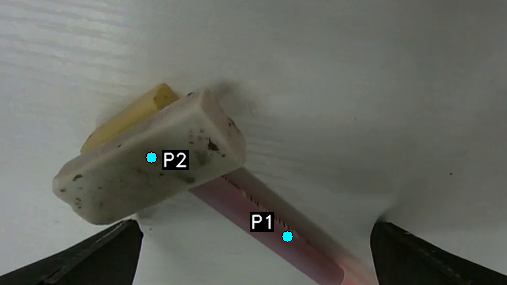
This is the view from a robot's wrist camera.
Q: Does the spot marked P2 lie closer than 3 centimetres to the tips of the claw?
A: No
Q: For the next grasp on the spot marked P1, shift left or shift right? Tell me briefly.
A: With respect to the fingers, the spot marked P1 is located on the right.
